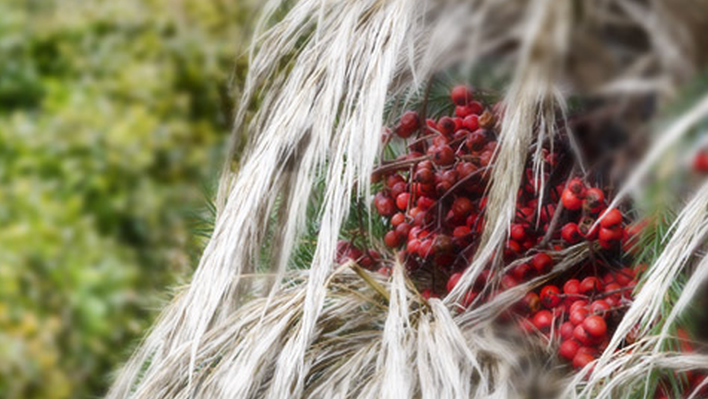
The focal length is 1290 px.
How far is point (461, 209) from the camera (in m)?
0.493
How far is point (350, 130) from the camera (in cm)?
45.5
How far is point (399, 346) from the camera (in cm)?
45.2
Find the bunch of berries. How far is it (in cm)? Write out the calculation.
Location: (536, 232)
Edge pixels: (390, 137), (619, 313)
Apparent span = sqrt((619 - 390)**2 + (313 - 137)**2) = 289 px
True span ~ 11.0 cm
Distance = focal length * true span / apparent span = 1290 * 11.0 / 289 = 49.1 cm
